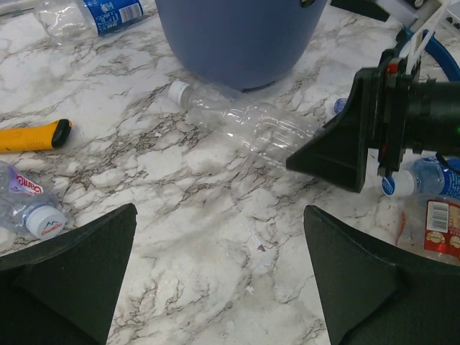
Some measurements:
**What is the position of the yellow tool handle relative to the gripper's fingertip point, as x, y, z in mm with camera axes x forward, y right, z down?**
(189, -216, -66)

